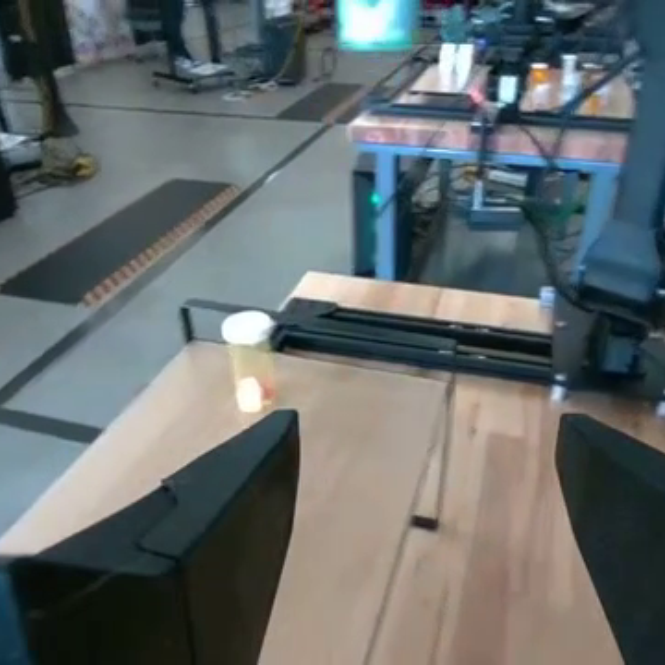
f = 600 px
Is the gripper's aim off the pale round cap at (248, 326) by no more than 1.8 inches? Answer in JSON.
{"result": false}
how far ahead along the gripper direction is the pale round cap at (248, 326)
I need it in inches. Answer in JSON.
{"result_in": 9.7}
